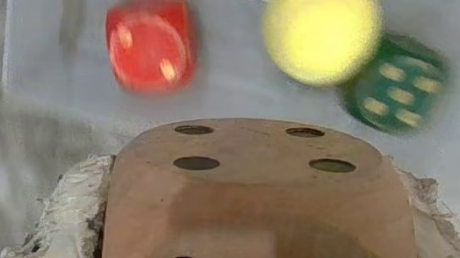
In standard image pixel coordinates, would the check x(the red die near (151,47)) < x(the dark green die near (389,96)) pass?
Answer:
yes
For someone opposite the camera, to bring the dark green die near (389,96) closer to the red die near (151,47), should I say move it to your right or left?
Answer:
right
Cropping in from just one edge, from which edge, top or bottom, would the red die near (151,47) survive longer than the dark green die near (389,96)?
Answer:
bottom
